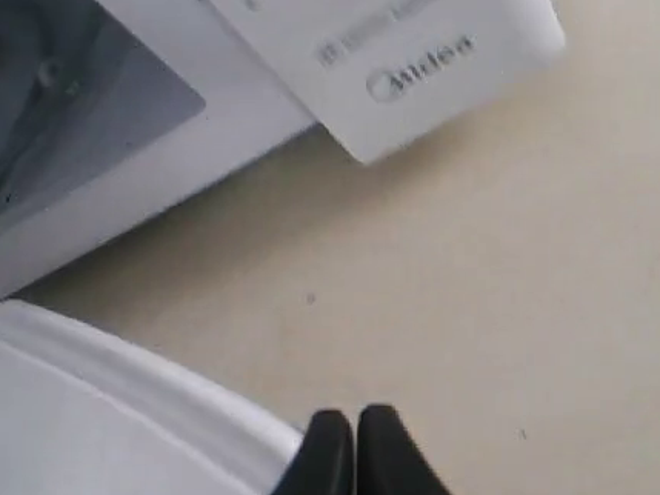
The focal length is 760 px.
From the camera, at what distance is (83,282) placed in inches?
14.39

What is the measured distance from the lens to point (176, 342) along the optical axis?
313mm

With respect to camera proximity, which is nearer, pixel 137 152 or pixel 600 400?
pixel 600 400

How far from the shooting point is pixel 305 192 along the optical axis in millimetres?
313

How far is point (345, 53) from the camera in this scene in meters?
0.228

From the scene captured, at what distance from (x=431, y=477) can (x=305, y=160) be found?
0.783 ft

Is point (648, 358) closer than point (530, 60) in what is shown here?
Yes

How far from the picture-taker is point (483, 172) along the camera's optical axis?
0.269 meters

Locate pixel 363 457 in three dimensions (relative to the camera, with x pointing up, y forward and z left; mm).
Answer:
(-27, 99, -4)

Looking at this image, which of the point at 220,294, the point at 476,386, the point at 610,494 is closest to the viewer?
the point at 610,494

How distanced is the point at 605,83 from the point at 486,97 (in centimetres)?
4.4

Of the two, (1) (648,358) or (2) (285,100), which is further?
(2) (285,100)

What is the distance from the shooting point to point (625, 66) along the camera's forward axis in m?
0.258

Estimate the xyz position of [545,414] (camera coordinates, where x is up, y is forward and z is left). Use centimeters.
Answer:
(-4.8, 21.5, -6.2)

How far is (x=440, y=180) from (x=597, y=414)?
105 millimetres

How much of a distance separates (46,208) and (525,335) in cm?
20.2

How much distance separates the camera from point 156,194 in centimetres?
32.0

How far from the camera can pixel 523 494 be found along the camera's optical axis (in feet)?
0.683

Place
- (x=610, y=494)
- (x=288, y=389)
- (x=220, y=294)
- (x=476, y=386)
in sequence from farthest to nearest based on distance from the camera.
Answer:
1. (x=220, y=294)
2. (x=288, y=389)
3. (x=476, y=386)
4. (x=610, y=494)

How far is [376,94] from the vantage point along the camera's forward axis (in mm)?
242

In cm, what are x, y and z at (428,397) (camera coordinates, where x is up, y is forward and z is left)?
(-4.8, 23.8, -3.1)

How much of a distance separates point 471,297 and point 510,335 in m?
0.020

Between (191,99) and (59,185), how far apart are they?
0.237 feet
